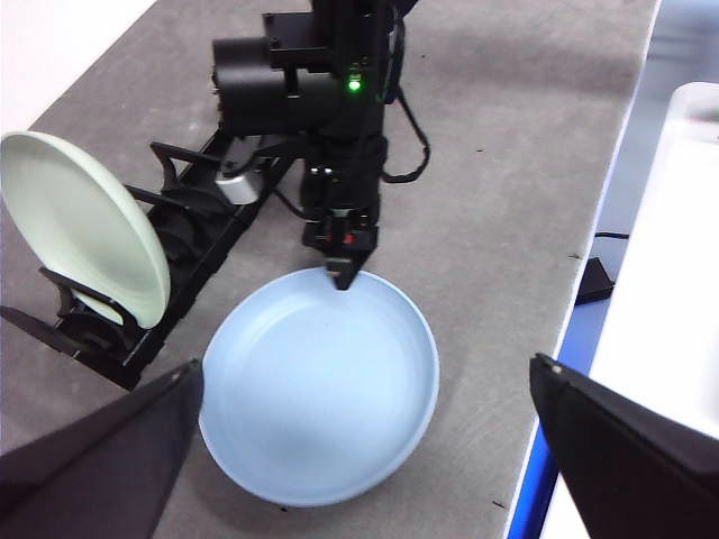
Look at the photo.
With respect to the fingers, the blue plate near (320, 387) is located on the left.
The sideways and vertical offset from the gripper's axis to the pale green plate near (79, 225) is 267 mm left and 55 mm down.
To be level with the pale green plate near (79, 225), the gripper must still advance 343 mm.
